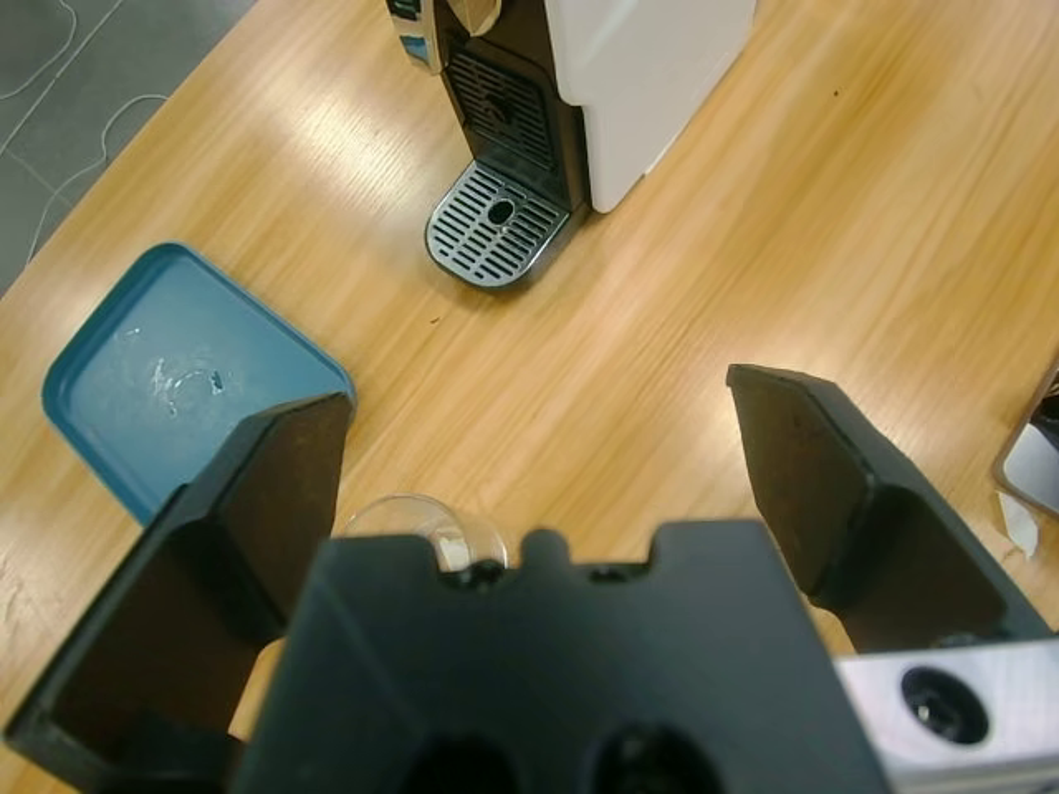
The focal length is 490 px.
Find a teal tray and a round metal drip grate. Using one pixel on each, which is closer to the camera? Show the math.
Teal tray: pixel (166, 389), depth ≈ 36.6 cm
Round metal drip grate: pixel (493, 224), depth ≈ 32.5 cm
Compare the depths: 32.5 < 36.6
Closer to the camera: round metal drip grate
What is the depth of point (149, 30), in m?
1.65
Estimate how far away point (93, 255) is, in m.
0.41
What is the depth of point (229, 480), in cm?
7.8
